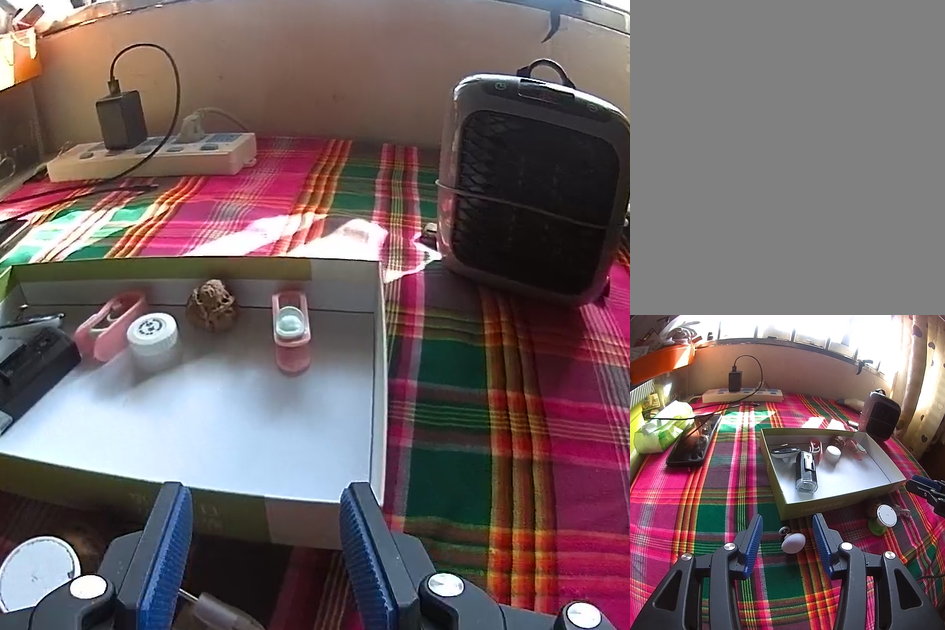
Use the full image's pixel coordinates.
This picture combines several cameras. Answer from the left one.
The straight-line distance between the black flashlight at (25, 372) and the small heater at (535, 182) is 0.29 meters.
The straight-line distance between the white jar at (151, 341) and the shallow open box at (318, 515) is 0.13 meters.
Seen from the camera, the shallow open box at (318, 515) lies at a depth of 0.15 meters.
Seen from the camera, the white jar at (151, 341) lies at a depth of 0.24 meters.
